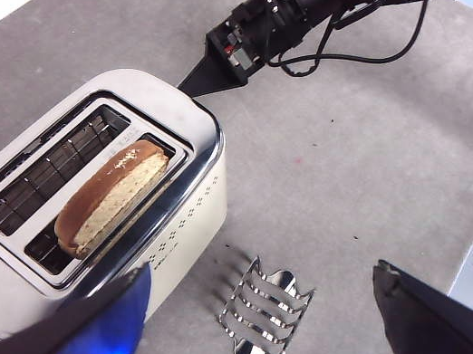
[request] To get the toaster more centred, should the arm rotate the camera a bit left?
[reply] yes
[request] Which half of the picture (right or left) would you mask so that the brown crust disappears?
[reply] left
[request] When handing tools across in bottom-to-top image order, which of the toaster or the brown crust passes over last?
[reply] the brown crust
[request] Would shoving the brown crust rightward bring it closer to the middle of the picture?
[reply] yes
[request] A scanner reads this picture one horizontal line at a time, beginning with the bottom line. Which of the toaster or the brown crust does it reach first?
[reply] the toaster
